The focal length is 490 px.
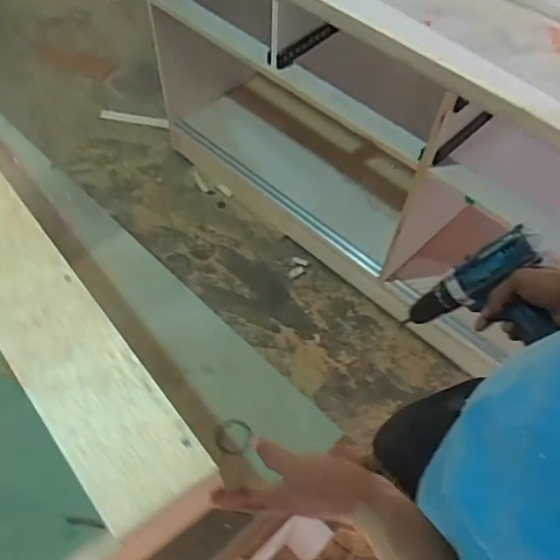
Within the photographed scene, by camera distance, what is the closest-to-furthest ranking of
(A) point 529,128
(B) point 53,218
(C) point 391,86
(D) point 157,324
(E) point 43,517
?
1. (E) point 43,517
2. (D) point 157,324
3. (B) point 53,218
4. (A) point 529,128
5. (C) point 391,86

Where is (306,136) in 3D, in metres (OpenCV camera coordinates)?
(0.089, -0.504, 1.960)

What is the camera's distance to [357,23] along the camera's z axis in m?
1.16

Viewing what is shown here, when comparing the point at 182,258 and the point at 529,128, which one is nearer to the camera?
the point at 529,128

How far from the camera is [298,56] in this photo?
4.992 feet

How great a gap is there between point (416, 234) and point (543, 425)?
134.4cm

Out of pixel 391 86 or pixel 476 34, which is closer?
pixel 476 34

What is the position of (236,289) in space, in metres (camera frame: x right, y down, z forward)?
(-0.150, 0.040, 1.679)

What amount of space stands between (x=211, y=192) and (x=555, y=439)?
1.80m

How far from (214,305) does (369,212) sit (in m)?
0.62

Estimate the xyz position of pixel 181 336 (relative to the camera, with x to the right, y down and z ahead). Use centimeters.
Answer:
(-12.3, 7.1, 60.2)

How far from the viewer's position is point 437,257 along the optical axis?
1597 millimetres

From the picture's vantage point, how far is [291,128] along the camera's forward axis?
199.7 centimetres

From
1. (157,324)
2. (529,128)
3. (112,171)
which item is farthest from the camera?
(112,171)

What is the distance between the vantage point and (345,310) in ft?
5.44

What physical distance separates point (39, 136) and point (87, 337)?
1941 mm

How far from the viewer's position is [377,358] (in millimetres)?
1559

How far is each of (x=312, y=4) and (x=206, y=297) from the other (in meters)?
0.83

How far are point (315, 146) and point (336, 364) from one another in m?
0.84

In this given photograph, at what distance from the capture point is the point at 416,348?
1.59m

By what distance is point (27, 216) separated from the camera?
564 millimetres

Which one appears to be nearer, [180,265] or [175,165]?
[180,265]

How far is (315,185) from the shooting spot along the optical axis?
1.85m
